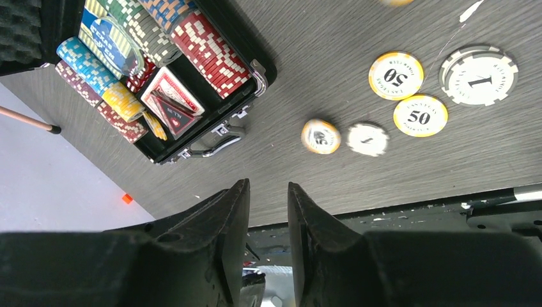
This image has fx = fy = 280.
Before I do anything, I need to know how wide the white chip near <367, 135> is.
My estimate is 3.6 centimetres.
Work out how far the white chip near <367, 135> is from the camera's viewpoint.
Its depth is about 25.9 centimetres.
